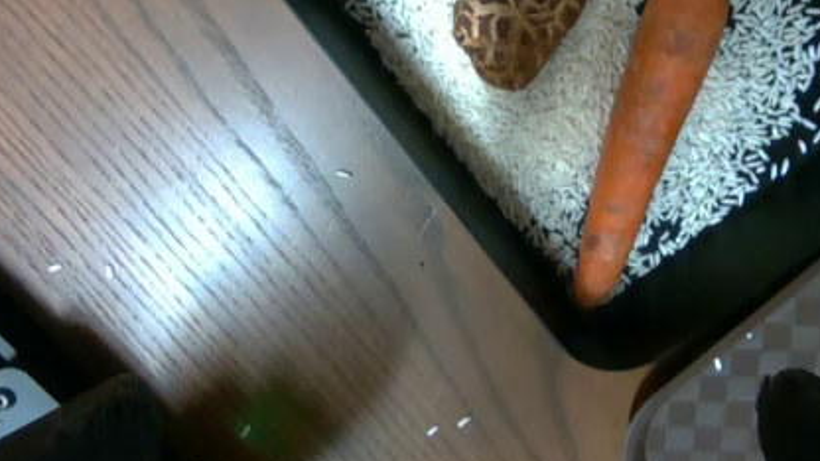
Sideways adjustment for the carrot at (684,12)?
Right by 0.078 metres.
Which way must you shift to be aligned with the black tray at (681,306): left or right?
Right.
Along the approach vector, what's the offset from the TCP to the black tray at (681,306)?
0.142 metres.
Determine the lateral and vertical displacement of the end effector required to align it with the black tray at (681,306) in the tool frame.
Right by 0.091 metres, down by 0.089 metres.
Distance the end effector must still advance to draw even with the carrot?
0.153 metres.
